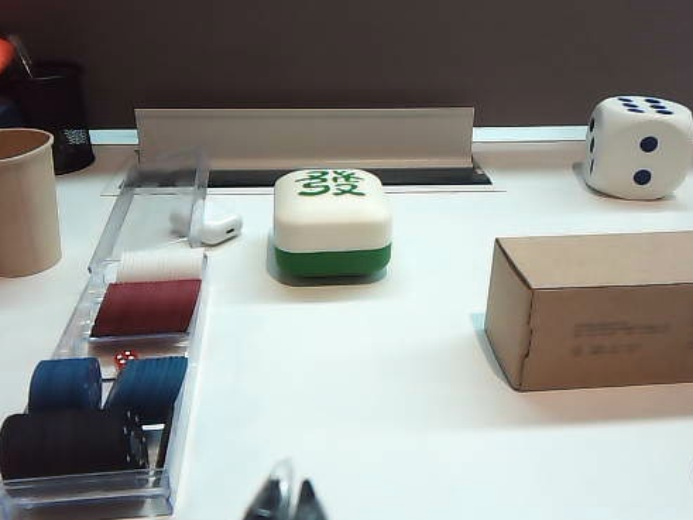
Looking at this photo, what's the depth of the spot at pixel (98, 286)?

Around 42.2 cm.

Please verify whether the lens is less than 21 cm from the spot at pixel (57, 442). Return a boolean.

False

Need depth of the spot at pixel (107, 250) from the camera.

Around 49.6 cm.

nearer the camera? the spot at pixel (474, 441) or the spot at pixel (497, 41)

The spot at pixel (474, 441).

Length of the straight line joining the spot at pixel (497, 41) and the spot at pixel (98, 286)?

Around 49.9 cm.

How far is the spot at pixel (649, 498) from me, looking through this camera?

Around 30.0 cm.

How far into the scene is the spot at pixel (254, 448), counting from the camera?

Around 32.7 cm.

